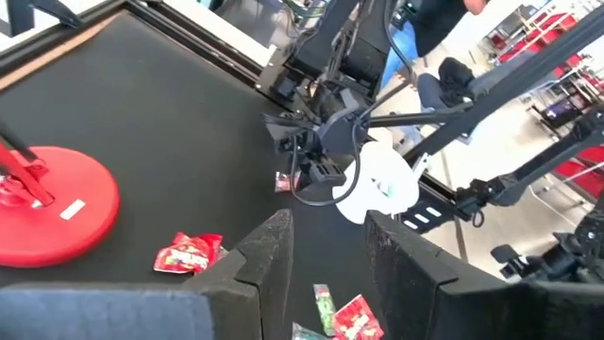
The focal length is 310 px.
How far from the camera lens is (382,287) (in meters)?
0.092

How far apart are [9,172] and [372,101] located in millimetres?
411

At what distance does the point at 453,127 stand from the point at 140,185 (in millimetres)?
630

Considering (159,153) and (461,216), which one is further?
(461,216)

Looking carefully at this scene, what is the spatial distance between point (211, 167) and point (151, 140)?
0.340 ft

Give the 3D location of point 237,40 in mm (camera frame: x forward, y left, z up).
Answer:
(753, 165, 327)

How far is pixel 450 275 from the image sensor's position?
62mm

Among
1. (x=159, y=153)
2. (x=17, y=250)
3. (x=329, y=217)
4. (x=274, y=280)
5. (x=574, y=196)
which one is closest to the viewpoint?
(x=274, y=280)

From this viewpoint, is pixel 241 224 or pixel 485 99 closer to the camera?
pixel 241 224

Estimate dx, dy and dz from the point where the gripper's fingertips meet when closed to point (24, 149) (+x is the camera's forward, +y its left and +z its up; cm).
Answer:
(18.3, 28.1, 4.1)

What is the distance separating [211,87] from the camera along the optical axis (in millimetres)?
625

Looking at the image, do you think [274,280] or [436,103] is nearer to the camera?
[274,280]

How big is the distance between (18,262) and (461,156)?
11.908 ft

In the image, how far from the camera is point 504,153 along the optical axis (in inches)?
162.81

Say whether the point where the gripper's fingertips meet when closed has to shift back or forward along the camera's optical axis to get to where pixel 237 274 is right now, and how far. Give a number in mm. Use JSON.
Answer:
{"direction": "back", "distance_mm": 48}

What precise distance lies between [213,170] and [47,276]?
0.256m

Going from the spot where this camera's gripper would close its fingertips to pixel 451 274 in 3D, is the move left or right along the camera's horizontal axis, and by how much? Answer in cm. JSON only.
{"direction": "right", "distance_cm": 2.0}

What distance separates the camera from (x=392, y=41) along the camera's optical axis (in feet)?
1.402

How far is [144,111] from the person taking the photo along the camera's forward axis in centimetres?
51.2

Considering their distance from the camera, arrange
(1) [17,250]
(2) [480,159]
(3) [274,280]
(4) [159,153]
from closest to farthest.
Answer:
(3) [274,280], (1) [17,250], (4) [159,153], (2) [480,159]

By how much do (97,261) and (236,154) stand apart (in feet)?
0.903

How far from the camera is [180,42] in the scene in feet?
2.122

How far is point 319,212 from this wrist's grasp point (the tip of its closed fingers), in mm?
496

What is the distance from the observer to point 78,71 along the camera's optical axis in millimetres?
488

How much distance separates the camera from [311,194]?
616 millimetres

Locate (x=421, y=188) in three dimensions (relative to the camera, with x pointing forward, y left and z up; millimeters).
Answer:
(832, -320, -44)

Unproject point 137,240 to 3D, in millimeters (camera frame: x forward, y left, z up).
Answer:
(400, 220, -90)
